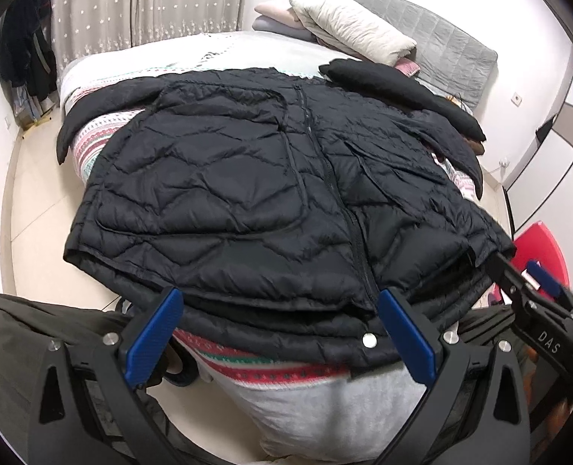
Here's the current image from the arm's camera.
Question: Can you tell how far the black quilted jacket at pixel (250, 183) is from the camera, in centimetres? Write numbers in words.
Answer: Twenty-two centimetres.

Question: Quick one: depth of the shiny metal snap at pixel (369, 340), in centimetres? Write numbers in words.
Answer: Sixteen centimetres.

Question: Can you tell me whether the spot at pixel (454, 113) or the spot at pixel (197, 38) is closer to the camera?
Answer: The spot at pixel (454, 113).

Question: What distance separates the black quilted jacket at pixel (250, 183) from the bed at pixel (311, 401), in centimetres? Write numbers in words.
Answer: Twenty-one centimetres.

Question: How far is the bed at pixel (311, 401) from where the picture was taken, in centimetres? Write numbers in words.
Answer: Sixteen centimetres.

